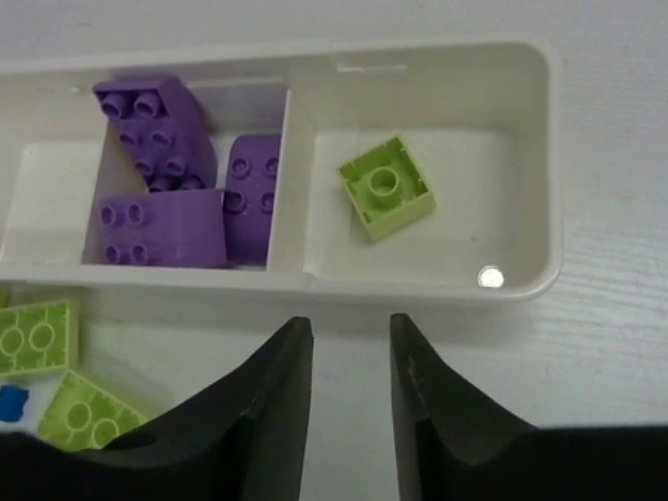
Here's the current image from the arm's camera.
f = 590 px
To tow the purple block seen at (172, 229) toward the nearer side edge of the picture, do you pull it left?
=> yes
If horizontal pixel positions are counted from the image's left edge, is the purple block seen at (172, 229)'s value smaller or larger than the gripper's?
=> smaller
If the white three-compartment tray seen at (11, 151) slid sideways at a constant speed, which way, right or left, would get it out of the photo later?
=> right
